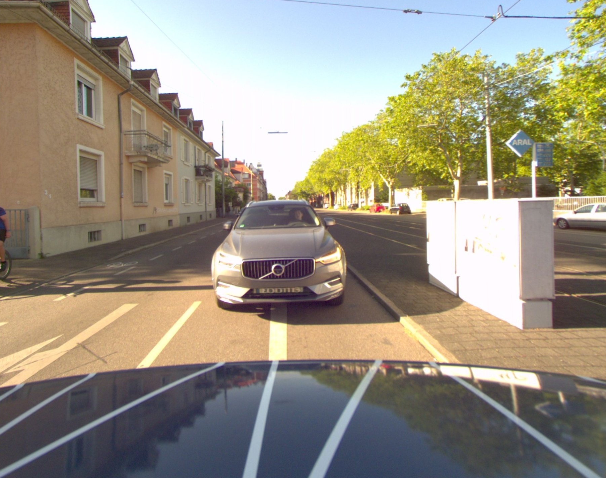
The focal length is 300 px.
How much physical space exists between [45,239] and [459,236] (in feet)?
36.0

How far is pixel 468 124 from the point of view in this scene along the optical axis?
33.0 metres

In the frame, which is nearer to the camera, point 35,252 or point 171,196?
point 35,252

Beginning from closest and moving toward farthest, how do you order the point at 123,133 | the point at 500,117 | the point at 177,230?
1. the point at 123,133
2. the point at 177,230
3. the point at 500,117

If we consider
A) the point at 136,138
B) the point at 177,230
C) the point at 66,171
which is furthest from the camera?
the point at 177,230

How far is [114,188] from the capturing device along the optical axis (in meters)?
12.6

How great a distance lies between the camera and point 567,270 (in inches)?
278

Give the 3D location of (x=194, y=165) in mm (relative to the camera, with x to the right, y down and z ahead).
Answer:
(-9542, -6412, 25197)

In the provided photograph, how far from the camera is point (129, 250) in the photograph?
11.3 metres

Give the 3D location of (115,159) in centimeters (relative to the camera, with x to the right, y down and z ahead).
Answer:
(-843, -353, 1260)

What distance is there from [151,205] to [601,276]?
17683 mm

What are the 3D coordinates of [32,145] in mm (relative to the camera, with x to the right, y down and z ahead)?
(-8179, -2797, 8217)

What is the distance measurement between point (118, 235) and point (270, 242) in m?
11.4

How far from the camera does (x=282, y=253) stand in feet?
13.7

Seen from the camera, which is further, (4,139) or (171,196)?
(171,196)

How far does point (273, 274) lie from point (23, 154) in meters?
9.66

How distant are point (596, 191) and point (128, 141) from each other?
34.6 m

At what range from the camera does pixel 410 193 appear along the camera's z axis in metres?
48.7

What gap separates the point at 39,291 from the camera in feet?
20.7

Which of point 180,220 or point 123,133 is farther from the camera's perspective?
point 180,220

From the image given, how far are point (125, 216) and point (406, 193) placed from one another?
44877 millimetres

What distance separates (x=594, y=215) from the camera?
16.1 meters

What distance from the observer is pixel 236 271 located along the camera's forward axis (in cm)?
372
